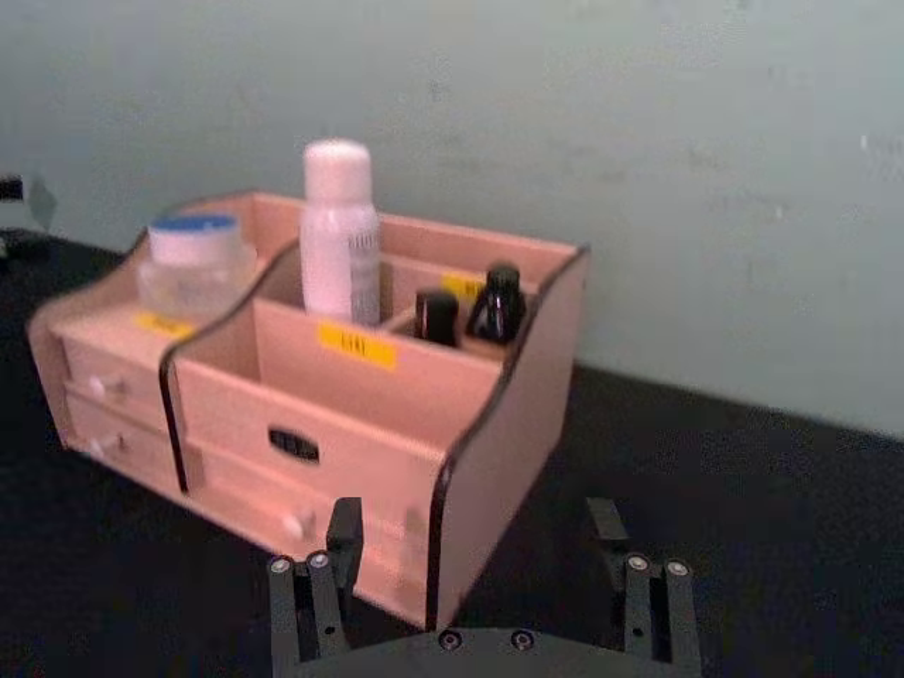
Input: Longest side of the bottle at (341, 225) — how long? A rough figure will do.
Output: Somewhere around 95mm.
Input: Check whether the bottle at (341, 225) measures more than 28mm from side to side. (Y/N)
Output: Y
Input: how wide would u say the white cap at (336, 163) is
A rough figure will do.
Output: About 33mm.
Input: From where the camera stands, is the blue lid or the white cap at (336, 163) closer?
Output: The closer one is the white cap.
